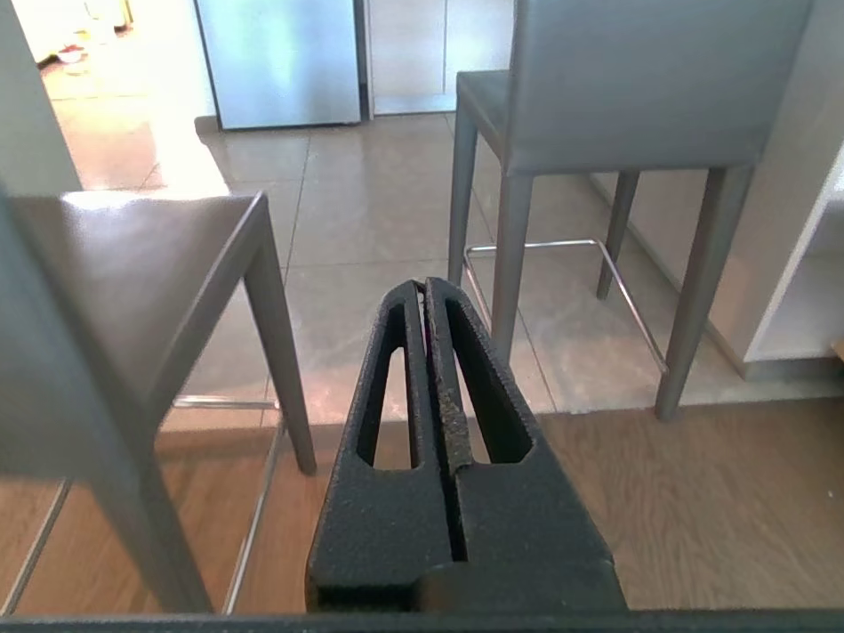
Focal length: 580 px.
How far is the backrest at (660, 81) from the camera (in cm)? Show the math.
Real span ~ 36.8 cm
Edges: (510, 81), (786, 81)
Span in the image = 786 - 510 = 276 px
Depth = focal length * real span / span in the image = 580 * 36.8 / 276 = 77.3 cm
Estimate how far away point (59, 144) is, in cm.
137.5
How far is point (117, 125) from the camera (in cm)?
266.7
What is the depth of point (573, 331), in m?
1.38
